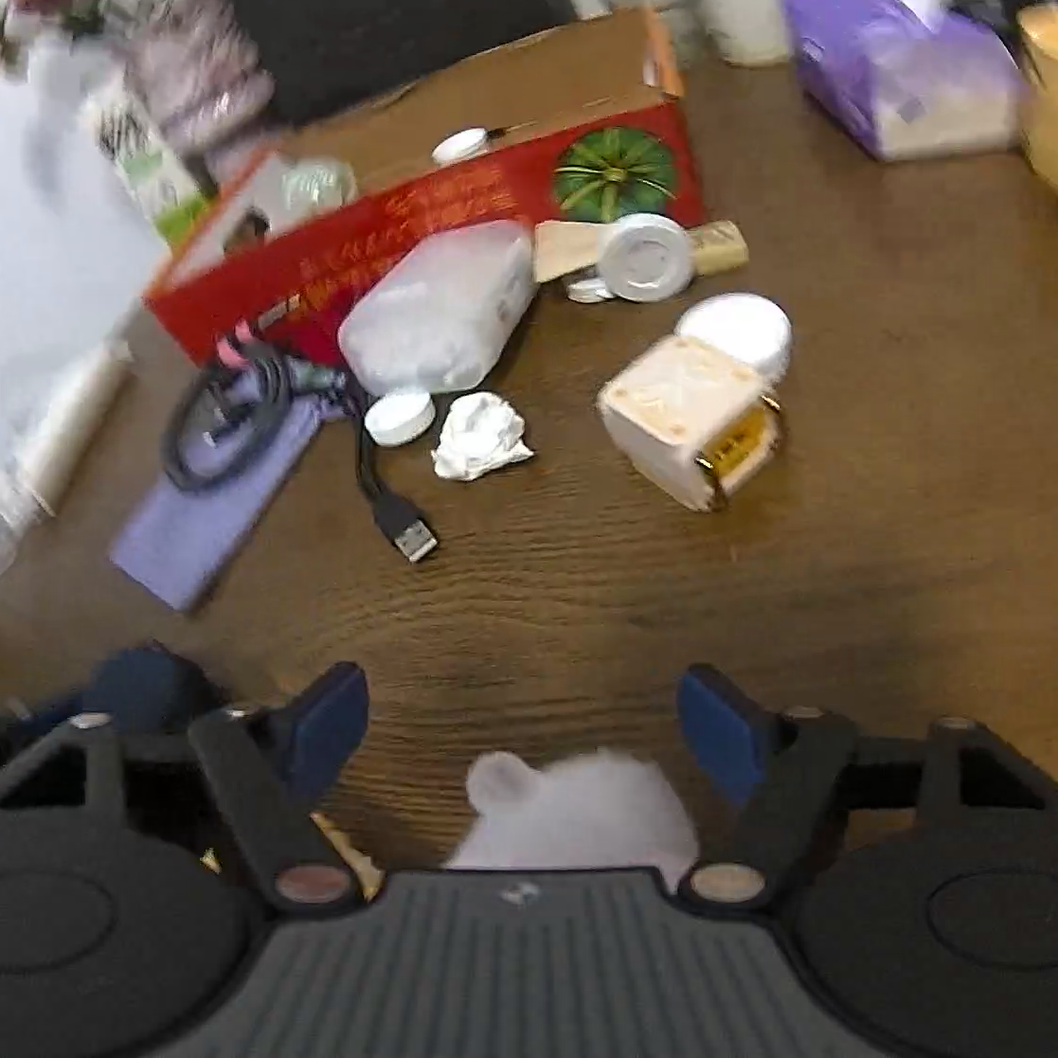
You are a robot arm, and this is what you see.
object width the cream cube gadget (centimeters): 5.3
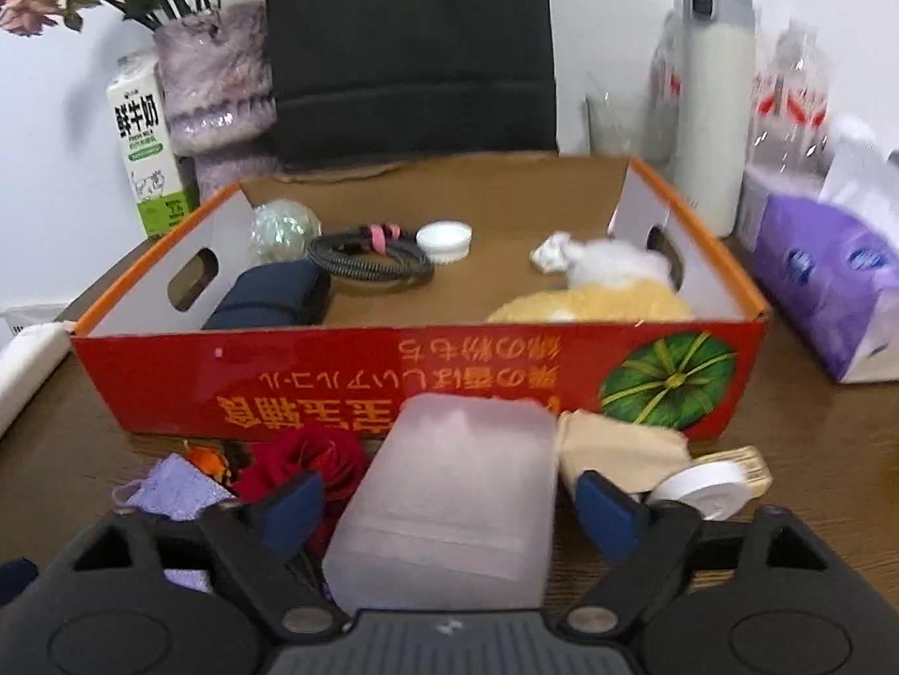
object width the small white cap @ 445,240 (centimeters): 4.0
